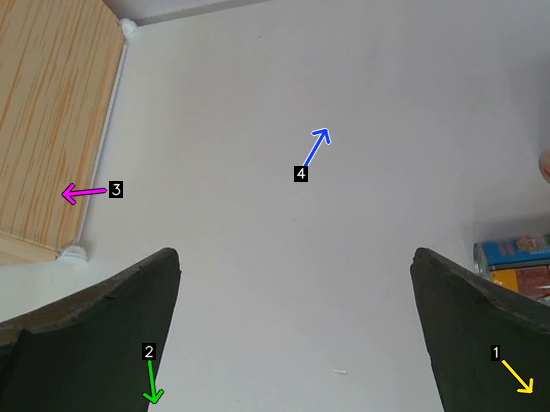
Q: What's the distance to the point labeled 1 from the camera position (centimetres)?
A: approx. 7.2 centimetres
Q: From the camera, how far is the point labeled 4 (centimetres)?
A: approx. 50.7 centimetres
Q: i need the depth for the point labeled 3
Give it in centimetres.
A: approx. 56.1 centimetres
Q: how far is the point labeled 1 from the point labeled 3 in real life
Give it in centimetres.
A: approx. 59.4 centimetres
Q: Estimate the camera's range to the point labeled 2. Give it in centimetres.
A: approx. 45.5 centimetres
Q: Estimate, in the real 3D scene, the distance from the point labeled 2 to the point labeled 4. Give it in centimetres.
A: approx. 37.7 centimetres
